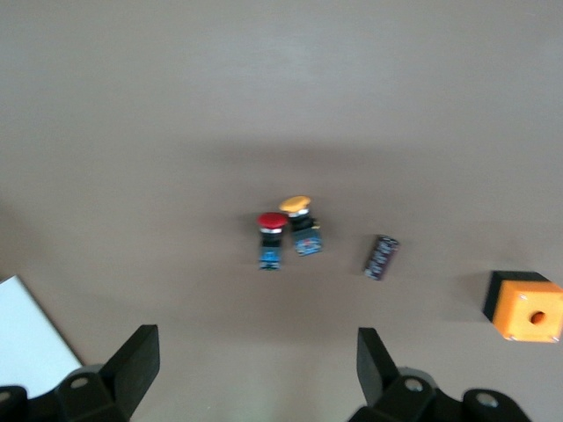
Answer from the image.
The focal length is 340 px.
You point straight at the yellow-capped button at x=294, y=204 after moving 0.028 meters to the right and 0.036 meters up.
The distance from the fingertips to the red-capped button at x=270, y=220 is 0.307 meters.
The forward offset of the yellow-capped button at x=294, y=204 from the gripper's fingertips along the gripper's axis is 0.303 meters.
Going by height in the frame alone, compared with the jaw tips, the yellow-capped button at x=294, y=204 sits higher.
